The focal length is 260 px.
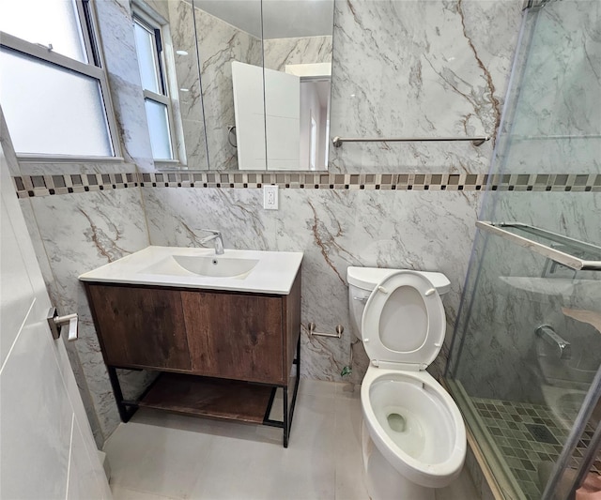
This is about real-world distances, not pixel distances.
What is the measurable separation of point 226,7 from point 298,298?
1462mm

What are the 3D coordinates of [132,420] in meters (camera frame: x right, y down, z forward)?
(-0.93, 0.95, 1.46)

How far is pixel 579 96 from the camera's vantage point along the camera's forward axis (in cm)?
107

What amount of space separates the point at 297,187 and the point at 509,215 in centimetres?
103

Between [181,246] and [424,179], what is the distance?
140 cm

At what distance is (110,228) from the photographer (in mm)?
1308

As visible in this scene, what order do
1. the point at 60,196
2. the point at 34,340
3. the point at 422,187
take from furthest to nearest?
1. the point at 422,187
2. the point at 60,196
3. the point at 34,340

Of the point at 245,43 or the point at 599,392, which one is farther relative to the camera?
the point at 245,43

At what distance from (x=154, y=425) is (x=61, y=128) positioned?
1.54m

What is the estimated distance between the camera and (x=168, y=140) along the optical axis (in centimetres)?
145

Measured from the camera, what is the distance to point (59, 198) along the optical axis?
1063mm

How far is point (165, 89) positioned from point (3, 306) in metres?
1.38

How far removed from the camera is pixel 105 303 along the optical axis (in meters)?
1.18

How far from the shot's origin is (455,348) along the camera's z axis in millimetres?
1511

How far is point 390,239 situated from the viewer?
1399mm

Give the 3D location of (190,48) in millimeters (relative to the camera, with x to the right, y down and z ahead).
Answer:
(-550, -1007, 1309)

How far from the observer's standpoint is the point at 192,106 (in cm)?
138

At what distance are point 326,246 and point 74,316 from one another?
108 cm

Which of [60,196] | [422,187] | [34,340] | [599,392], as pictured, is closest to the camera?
[34,340]

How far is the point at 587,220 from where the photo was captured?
41.0 inches

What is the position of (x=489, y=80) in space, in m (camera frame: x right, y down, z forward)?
(0.83, -0.75, 1.16)

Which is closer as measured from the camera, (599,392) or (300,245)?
(599,392)

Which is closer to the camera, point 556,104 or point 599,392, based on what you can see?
point 599,392
